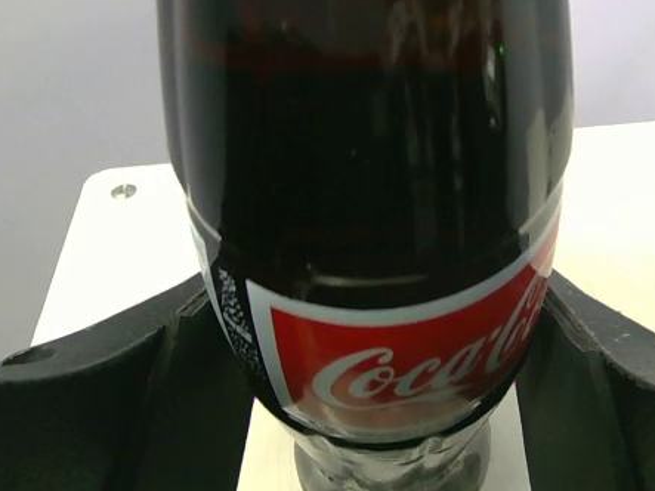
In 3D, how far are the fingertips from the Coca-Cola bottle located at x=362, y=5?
Roughly 97 millimeters.
